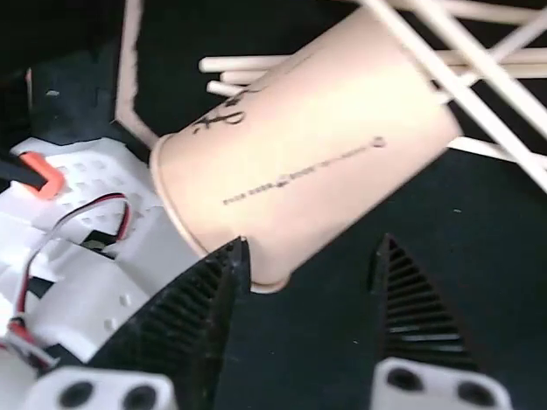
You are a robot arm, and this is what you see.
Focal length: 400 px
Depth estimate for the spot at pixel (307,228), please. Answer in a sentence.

The spot at pixel (307,228) appears at a camera distance of 14.1 centimeters.

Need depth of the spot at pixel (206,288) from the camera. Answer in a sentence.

Relative to the camera, the spot at pixel (206,288) sits at a depth of 10.8 centimeters.

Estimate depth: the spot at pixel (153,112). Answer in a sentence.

The distance between the camera and the spot at pixel (153,112) comes out to 18.3 centimeters.

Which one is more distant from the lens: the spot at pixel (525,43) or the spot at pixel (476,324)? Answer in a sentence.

Out of the spot at pixel (525,43) and the spot at pixel (476,324), the one further from the camera is the spot at pixel (476,324).

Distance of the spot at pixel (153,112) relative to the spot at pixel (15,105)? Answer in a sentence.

The vector from the spot at pixel (15,105) to the spot at pixel (153,112) has a length of 6.4 centimeters.

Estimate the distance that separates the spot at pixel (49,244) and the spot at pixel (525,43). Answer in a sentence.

Going straight from the spot at pixel (49,244) to the spot at pixel (525,43) covers 21.7 centimeters.

